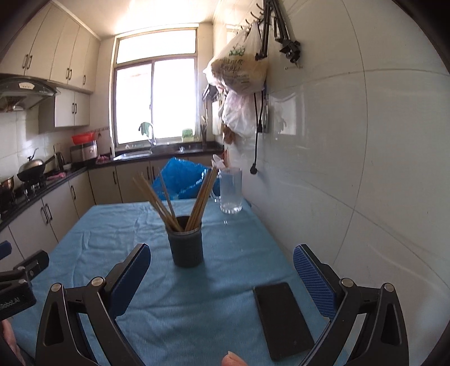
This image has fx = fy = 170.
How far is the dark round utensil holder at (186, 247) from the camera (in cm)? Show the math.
True span ≈ 7.0 cm
Edge pixels: (170, 247), (202, 244)
Apparent span = √((202 - 170)² + (247 - 244)²) = 32 px
Depth = focal length · true span / apparent span = 170 · 7.0 / 32 = 37.2 cm
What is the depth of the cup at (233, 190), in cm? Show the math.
True span ≈ 7.4 cm
Edge pixels: (220, 191), (241, 190)
Apparent span = √((241 - 220)² + (191 - 190)²) = 21 px
Depth = focal length · true span / apparent span = 170 · 7.4 / 21 = 59.9 cm
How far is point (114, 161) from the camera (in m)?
1.431
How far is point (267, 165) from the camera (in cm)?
72.1
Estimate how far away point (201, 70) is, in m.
1.741
